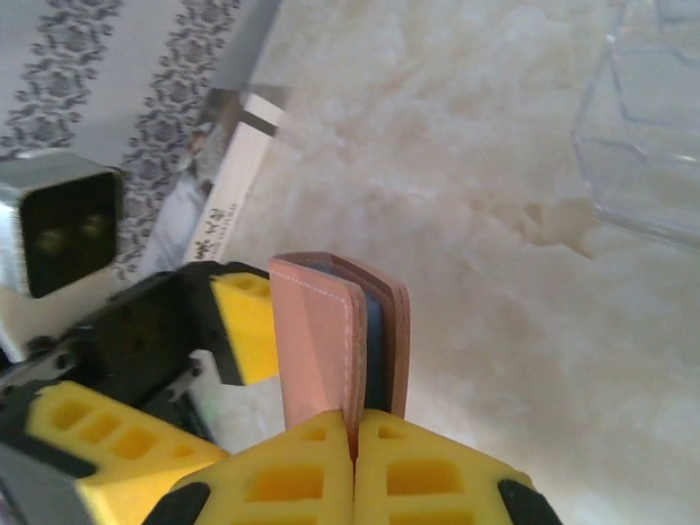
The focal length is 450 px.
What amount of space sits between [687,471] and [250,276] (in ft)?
0.62

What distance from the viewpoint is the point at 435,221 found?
27.7 cm

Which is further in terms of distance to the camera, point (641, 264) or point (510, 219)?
point (510, 219)

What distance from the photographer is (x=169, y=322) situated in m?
0.21

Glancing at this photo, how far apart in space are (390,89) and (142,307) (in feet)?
0.84

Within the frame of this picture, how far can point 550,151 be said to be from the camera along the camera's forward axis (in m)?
0.23

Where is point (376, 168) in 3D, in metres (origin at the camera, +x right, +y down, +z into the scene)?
(0.020, -0.071, 0.338)

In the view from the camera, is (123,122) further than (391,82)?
Yes

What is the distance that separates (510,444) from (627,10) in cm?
21.7

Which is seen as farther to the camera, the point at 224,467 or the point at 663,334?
the point at 663,334

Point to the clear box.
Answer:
(650, 114)

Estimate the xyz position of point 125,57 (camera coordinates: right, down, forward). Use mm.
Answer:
(-295, -270, 579)

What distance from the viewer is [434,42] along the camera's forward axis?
1.070 feet

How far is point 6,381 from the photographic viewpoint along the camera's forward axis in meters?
0.15

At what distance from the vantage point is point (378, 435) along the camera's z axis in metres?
0.08

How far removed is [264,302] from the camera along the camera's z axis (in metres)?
0.20

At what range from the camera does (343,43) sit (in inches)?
17.07

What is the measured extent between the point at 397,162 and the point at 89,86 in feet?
1.55
